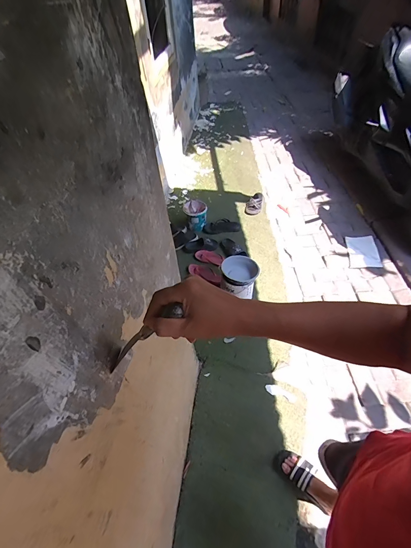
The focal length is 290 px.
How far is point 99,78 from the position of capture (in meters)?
0.39

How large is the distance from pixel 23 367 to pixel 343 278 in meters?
1.98

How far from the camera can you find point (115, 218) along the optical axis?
45.7 centimetres

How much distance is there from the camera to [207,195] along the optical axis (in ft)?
8.30

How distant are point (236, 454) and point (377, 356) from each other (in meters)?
1.09

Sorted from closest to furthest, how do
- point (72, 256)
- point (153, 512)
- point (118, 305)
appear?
1. point (72, 256)
2. point (118, 305)
3. point (153, 512)

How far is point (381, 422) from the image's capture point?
4.482ft

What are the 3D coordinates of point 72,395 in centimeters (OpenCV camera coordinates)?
(-16.8, 15.4, 36.5)

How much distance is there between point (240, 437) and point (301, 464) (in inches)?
10.58

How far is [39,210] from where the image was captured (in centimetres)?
28.9

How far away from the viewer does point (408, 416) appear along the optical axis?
4.450ft

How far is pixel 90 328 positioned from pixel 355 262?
199.3 cm

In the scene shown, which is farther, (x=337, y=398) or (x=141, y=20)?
(x=141, y=20)

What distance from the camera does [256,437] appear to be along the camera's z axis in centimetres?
128.8

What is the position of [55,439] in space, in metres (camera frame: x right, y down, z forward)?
(-0.175, 0.193, 0.336)

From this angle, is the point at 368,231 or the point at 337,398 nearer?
the point at 337,398

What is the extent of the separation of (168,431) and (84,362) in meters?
0.65

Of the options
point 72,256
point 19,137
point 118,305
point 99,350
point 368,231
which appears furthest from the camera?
point 368,231

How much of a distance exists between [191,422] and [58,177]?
4.175ft

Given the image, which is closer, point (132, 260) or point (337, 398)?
point (132, 260)

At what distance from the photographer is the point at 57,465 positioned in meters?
0.34

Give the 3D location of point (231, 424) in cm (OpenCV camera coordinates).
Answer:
(11.6, 68.3, 130.4)

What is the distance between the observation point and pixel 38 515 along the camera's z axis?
12.46 inches
